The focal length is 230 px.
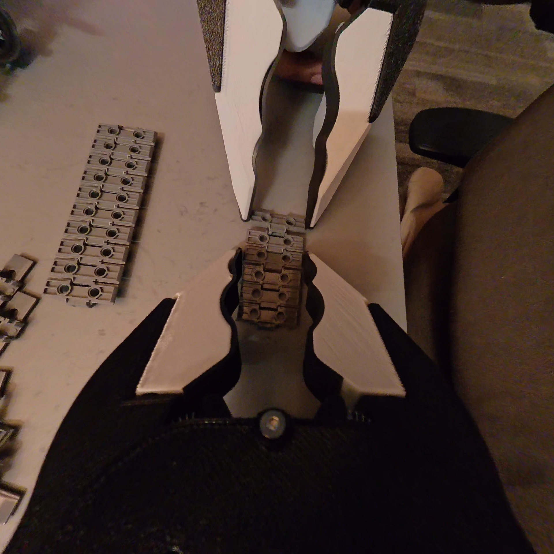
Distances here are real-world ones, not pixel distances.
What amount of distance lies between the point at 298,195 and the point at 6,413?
20.8 cm

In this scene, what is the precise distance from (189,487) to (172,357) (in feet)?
0.116

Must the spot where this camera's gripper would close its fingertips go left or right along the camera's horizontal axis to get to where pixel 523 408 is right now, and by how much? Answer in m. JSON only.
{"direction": "right", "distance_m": 0.124}

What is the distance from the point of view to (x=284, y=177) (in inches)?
6.77

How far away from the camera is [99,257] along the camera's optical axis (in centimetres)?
13.6

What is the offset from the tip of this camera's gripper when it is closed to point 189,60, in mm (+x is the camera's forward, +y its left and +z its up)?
(34, 71, 160)

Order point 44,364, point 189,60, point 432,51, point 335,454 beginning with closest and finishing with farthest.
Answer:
point 335,454
point 44,364
point 189,60
point 432,51

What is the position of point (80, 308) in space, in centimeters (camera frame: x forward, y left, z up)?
(13.6, 11.5, -1.8)

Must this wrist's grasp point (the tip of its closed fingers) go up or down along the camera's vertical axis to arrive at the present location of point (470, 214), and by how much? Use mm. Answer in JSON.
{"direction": "up", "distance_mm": 29}

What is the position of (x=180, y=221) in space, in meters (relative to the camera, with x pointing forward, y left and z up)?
(0.155, 0.065, 0.037)

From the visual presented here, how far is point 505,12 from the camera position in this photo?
149.1 centimetres

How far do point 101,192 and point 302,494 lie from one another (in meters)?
0.180

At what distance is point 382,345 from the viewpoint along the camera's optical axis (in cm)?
7.6

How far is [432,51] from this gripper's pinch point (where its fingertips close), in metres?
1.950

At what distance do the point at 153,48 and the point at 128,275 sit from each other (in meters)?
0.187

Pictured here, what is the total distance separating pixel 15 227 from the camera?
0.142m

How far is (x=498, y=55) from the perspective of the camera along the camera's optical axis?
1.385 meters

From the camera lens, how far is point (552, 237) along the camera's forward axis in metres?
0.125

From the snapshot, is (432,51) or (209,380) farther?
(432,51)

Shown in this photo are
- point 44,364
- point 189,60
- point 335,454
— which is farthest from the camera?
point 189,60

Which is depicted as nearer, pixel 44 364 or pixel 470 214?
pixel 44 364

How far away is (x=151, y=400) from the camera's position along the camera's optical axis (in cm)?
6.0

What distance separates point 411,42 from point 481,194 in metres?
0.107

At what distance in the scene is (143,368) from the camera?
0.223ft

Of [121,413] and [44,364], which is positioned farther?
[44,364]

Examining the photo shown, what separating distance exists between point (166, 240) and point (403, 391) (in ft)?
0.485

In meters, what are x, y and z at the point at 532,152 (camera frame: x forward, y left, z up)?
(0.141, -0.155, 0.076)
